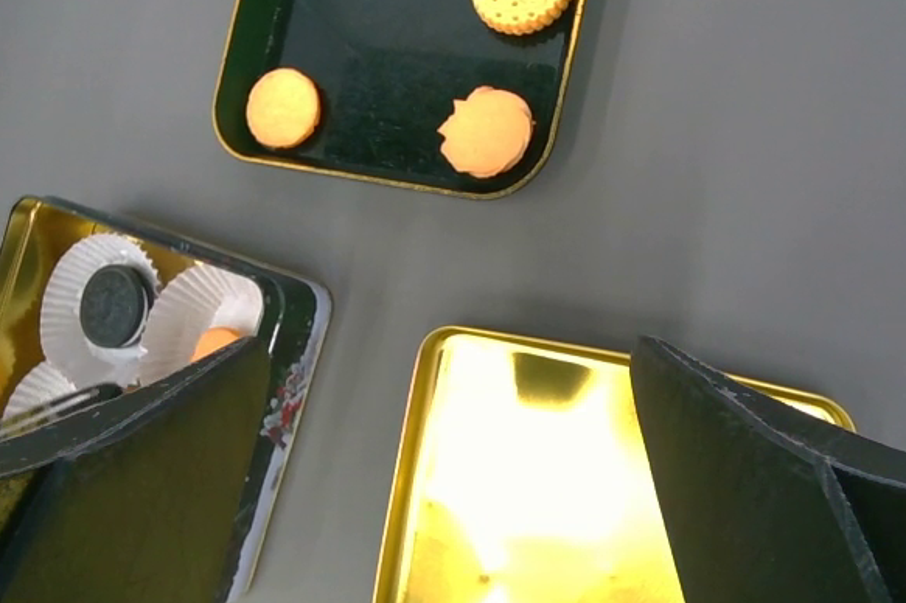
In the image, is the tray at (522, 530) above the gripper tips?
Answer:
no
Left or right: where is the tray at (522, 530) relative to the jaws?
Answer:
right
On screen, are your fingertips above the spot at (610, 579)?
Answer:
yes
